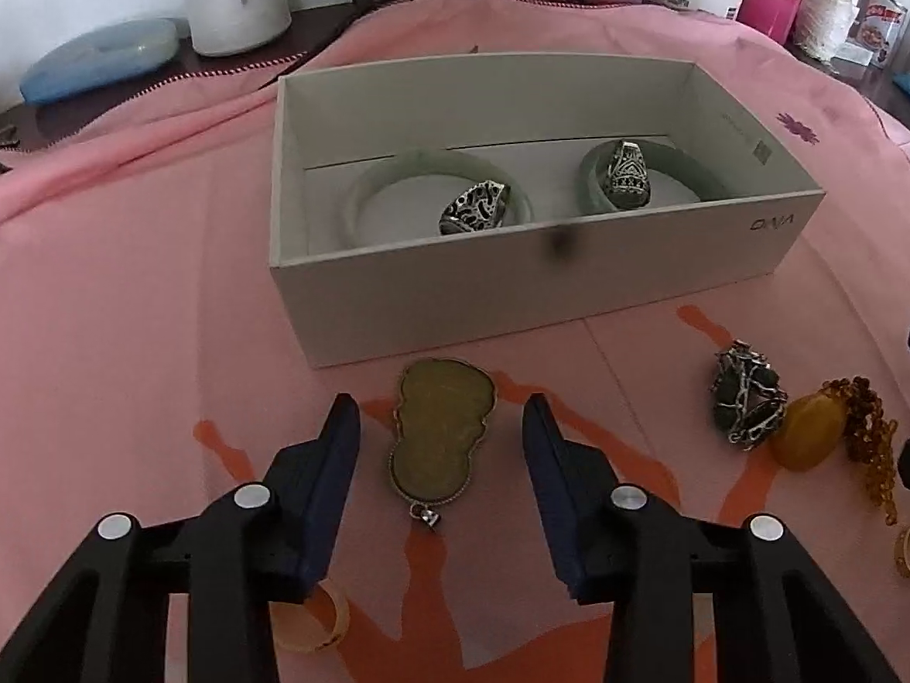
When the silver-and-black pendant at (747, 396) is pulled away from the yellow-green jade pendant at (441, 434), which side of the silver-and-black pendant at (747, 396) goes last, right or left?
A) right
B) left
B) left
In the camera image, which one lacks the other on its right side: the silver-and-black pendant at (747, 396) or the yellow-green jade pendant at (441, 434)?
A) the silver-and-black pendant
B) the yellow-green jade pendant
A) the silver-and-black pendant
